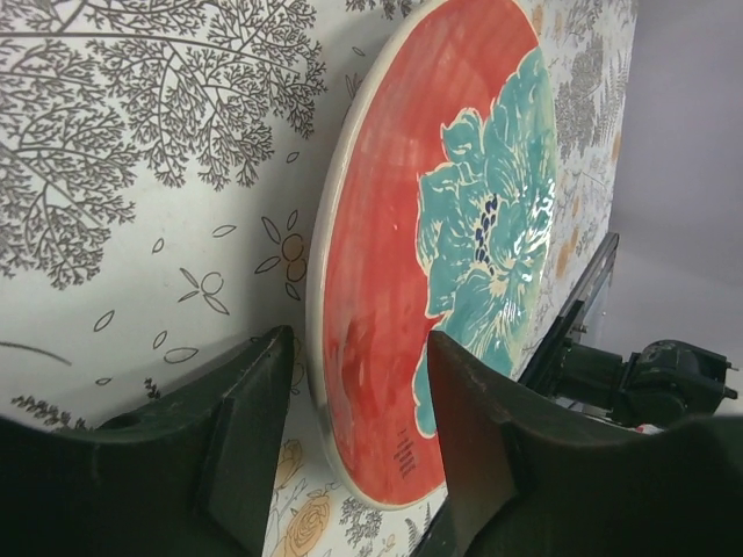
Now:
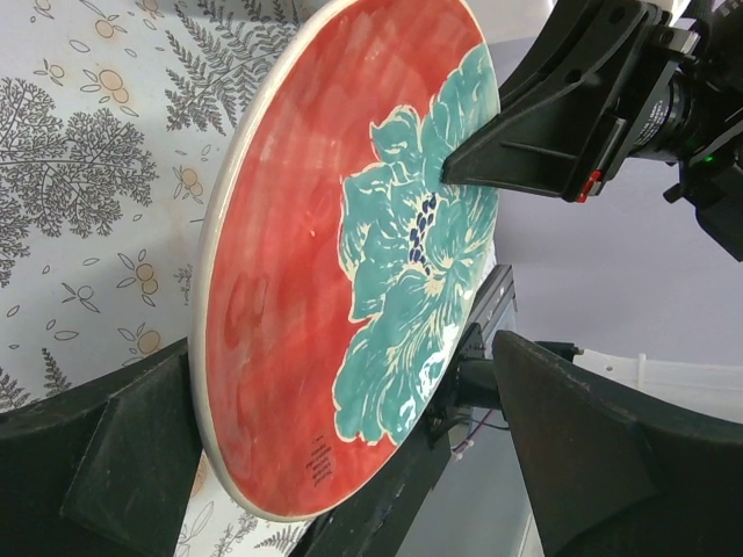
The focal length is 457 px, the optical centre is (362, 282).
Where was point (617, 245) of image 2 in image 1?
out of view
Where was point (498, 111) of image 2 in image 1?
moved
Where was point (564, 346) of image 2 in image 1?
[708, 354]
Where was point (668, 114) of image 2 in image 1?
out of view
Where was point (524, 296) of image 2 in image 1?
[623, 271]
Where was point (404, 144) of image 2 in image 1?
moved
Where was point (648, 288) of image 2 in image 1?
out of view
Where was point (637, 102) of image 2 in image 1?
out of view
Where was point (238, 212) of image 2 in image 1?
moved
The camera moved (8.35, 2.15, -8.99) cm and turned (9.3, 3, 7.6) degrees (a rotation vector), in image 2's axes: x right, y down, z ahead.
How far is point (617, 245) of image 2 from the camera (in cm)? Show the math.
Same point in image 1: out of view, so can't triangulate
Depth by eye ≈ 69.7 cm
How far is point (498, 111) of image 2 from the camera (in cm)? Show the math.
Same point in image 1: it moved, so can't triangulate
Depth by eye ≈ 23.8 cm
